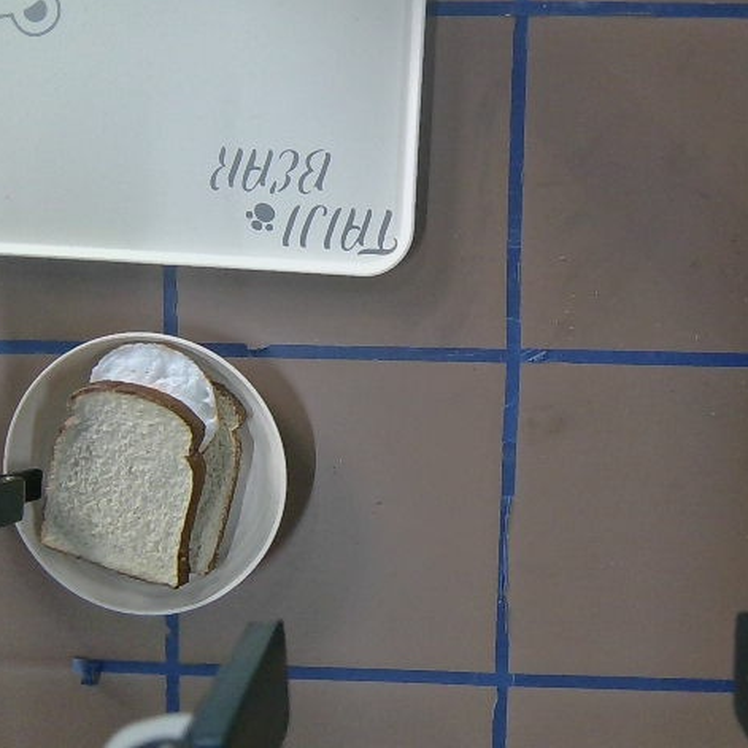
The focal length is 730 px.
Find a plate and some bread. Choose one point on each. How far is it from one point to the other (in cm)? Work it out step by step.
Plate: at (259, 502), depth ≈ 52.1 cm
Bread: at (124, 485), depth ≈ 49.5 cm
Difference in the image plane ≈ 8.6 cm
Depth difference = 52.1 - 49.5 = 2.6 cm
Total distance = sqrt(difference in the image plane^2 + depth difference^2) = sqrt(8.6^2 + 2.6^2) = 9.0 cm
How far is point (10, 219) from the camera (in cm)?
51.7
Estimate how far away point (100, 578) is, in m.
0.527
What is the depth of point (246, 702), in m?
0.118
